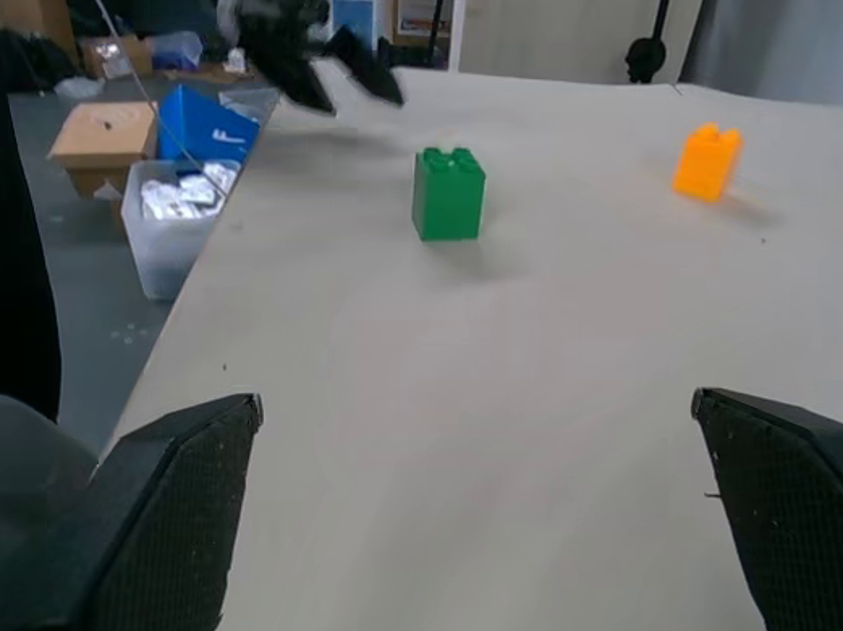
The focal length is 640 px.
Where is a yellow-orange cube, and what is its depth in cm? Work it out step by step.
Position in the image: (711, 151)
Opposite edges: (696, 196), (718, 130)
Apparent span = sqrt((718 - 696)**2 + (196 - 130)**2) = 70 px
Physical span ~ 4.5 cm
Depth = focal length * physical span / apparent span = 640 * 4.5 / 70 = 41.1 cm
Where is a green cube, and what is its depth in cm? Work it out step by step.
Position in the image: (449, 178)
Opposite edges: (449, 154), (449, 240)
Apparent span = 240 - 154 = 86 px
Physical span ~ 4.4 cm
Depth = focal length * physical span / apparent span = 640 * 4.4 / 86 = 32.7 cm
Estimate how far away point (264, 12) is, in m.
0.381
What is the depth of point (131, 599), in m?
0.061
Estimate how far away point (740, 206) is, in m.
0.428
